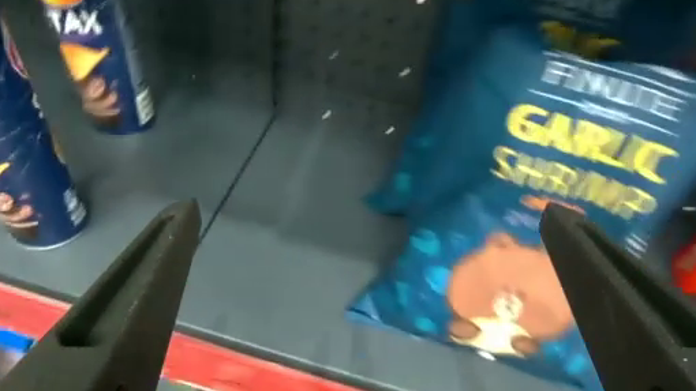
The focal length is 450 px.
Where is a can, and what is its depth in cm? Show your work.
Position in the image: (81, 3)
Opposite edges: (67, 65), (133, 38)
Size in pixels = √((133 - 67)² + (65 - 38)²) = 71 px
Real size ≈ 6.4 cm
Distance = focal length · real size / size in pixels = 450 · 6.4 / 71 = 40.6 cm
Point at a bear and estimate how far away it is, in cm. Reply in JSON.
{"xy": [505, 296], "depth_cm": 29.6}
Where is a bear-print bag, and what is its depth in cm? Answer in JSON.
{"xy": [579, 132], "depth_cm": 28.8}
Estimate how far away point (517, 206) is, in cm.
28.8
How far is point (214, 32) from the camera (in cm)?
48.3
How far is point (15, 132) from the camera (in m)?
0.31
